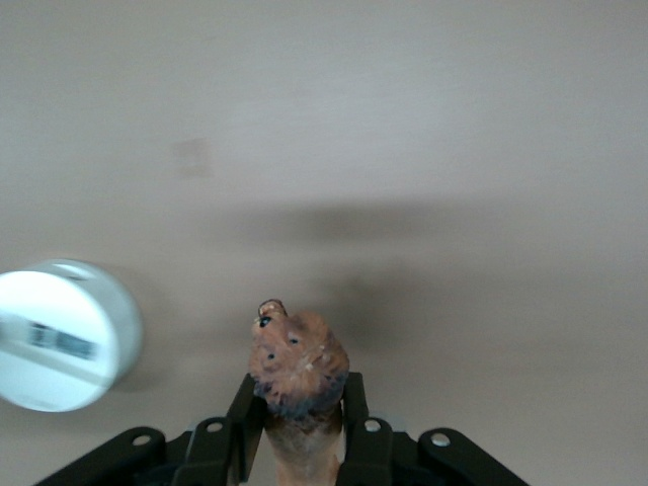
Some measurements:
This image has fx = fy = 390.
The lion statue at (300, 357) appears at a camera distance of 130 millimetres.
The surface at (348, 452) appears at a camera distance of 104 millimetres.
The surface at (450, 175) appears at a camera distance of 293 millimetres.
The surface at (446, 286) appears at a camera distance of 311 millimetres.
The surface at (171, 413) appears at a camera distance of 347 millimetres.
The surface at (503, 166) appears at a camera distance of 290 millimetres.
